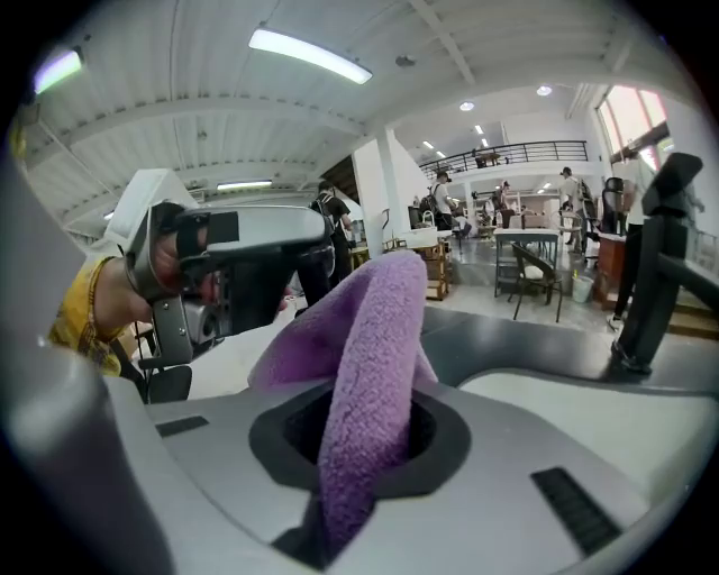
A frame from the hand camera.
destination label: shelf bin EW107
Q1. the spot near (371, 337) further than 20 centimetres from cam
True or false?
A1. false

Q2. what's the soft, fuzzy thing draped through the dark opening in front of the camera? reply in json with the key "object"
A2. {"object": "towel"}

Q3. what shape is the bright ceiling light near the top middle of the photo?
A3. it's a long, thin strip.

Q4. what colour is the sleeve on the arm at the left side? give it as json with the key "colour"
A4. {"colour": "yellow"}

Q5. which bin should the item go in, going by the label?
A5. it should go in bin EW107.

